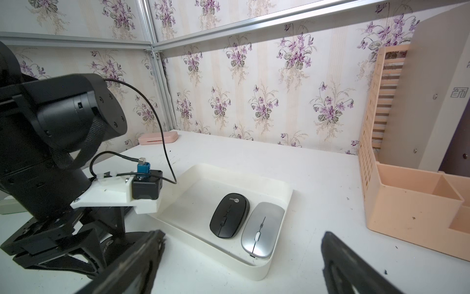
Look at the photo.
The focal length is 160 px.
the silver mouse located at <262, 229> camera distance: 29 centimeters
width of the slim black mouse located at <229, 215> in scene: 6 centimeters
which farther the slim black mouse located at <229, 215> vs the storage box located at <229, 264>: the slim black mouse
